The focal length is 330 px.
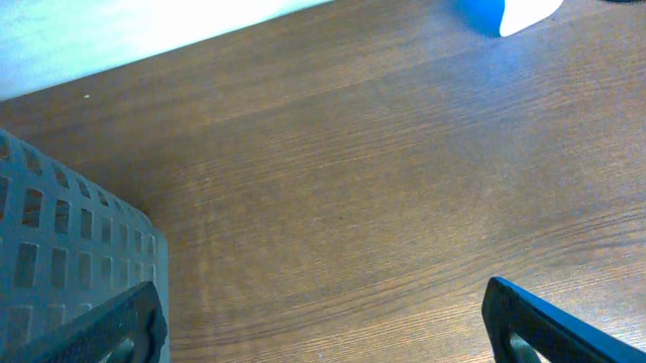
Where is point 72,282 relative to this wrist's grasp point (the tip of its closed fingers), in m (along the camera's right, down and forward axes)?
(-0.170, 0.035, 0.125)

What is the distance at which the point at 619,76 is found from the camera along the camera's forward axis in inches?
14.83

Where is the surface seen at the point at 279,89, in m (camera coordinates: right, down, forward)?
(-0.060, -0.125, 0.438)

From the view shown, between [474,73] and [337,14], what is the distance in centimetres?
20.7

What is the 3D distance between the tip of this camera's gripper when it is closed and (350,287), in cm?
26.0

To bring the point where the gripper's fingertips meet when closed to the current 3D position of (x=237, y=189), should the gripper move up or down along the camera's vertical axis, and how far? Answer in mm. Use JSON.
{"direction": "up", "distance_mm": 26}

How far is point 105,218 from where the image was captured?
270mm

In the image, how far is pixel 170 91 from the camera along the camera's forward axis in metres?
0.464

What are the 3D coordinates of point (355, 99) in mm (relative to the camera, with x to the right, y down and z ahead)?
(40, -106, 417)

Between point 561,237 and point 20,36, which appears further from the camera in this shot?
point 20,36

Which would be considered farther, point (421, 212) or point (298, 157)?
point (298, 157)

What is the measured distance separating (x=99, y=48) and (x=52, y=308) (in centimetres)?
41.1

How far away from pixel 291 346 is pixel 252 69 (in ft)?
1.162

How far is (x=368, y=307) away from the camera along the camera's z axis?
0.334m

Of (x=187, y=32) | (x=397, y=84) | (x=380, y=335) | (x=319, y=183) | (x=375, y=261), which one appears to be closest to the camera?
(x=380, y=335)

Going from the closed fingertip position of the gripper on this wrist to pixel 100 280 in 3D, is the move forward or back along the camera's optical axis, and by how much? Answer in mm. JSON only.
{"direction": "forward", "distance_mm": 152}

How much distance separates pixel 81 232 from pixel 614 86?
1.806 feet

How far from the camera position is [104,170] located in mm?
434

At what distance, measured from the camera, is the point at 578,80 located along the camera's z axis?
38.2 centimetres

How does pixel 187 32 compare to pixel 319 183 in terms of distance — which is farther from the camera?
pixel 187 32

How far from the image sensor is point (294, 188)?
0.388 metres

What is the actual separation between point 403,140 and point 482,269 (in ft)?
0.539

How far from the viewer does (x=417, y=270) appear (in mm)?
339

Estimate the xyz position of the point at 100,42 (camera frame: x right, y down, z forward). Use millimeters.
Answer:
(-318, -198, 460)

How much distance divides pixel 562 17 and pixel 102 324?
21.54 inches

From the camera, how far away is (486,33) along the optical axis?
421mm

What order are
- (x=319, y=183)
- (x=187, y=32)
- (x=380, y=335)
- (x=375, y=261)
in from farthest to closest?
(x=187, y=32) → (x=319, y=183) → (x=375, y=261) → (x=380, y=335)
